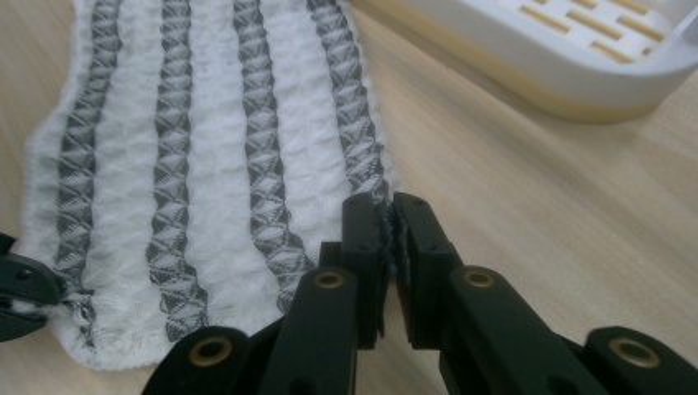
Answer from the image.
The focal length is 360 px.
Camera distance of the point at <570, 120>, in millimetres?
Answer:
approx. 132 millimetres
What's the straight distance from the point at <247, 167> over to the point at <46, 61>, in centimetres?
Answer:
approx. 13.1 centimetres
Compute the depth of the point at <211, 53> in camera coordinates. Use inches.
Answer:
approx. 6.2 inches
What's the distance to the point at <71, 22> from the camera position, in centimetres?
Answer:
approx. 18.5 centimetres
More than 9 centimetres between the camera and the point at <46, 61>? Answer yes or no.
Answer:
yes
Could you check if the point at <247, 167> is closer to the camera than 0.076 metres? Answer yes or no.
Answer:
no
